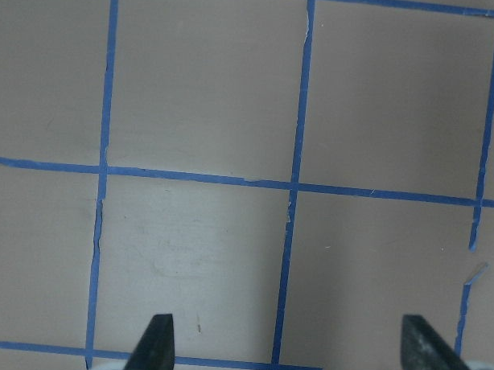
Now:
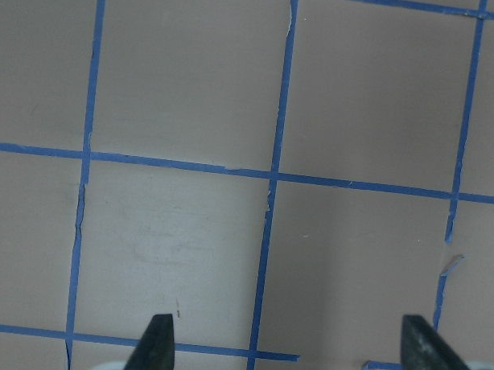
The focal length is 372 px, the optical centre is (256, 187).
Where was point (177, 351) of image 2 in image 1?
[199, 366]
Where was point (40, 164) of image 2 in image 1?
[56, 180]
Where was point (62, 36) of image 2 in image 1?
[75, 49]
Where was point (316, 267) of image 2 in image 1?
[338, 278]
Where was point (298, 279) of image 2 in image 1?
[320, 291]
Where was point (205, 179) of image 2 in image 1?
[224, 192]
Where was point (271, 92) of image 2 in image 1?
[289, 101]
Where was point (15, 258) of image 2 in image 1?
[33, 275]
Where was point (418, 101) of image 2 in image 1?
[440, 107]
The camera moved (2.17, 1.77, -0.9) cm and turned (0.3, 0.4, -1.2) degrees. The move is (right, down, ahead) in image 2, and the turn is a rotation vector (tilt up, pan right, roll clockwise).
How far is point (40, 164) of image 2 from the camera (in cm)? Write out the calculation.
In image 1: (56, 180)
Lens distortion: small
Without the rotation = (56, 180) rotated by (-0.3, -0.4, 1.2) degrees = (53, 178)
Shift in y = 178 − 164 = 14 px
Pixels from centre = 178 − 187 = -9 px
Depth = (focal length × move down − pixels from centre × move ahead) / shift = (372 × 1.77 − (-9) × (-0.9)) / 14 = (658.44 − 8.1) / 14 = 650.34 / 14 = 46.5 cm
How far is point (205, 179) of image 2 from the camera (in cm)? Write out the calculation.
In image 1: (224, 192)
Lens distortion: small
Without the rotation = (224, 192) rotated by (-0.3, -0.4, 1.2) degrees = (221, 193)
Shift in x = 221 − 205 = 16 px
Pixels from centre = 221 − 256 = -35 px
Depth = (focal length × move right − pixels from centre × move ahead) / shift = (372 × 2.17 − (-35) × (-0.9)) / 16 = (807.24 − 31.5) / 16 = 775.74 / 16 = 48.5 cm
